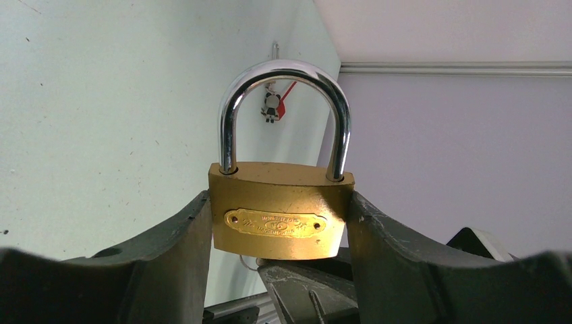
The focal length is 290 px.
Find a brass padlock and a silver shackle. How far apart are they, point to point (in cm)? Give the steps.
Brass padlock: pixel (280, 202), depth ≈ 12.9 cm
Silver shackle: pixel (272, 70), depth ≈ 11.0 cm
Offset in the image plane ≈ 5.3 cm
Depth offset = 12.9 - 11.0 = 1.9 cm
Distance = √(offset in the image plane² + depth offset²) = √(5.3² + 1.9²) = 5.6 cm
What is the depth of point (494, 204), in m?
0.723
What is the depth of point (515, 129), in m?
0.747
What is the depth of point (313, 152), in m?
0.842
